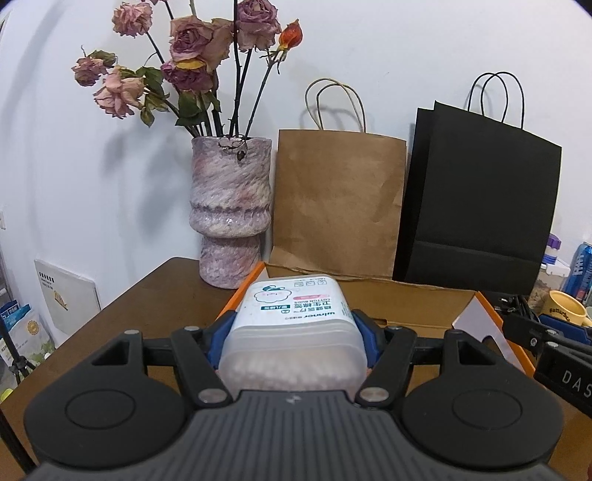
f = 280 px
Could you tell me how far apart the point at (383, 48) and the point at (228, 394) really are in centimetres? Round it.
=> 51 centimetres or so.
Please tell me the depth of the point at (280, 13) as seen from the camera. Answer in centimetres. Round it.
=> Its depth is about 37 centimetres.
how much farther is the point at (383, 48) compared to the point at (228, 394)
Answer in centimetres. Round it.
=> Looks like 31 centimetres.
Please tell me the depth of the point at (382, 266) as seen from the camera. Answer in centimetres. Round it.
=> Estimated at 42 centimetres.
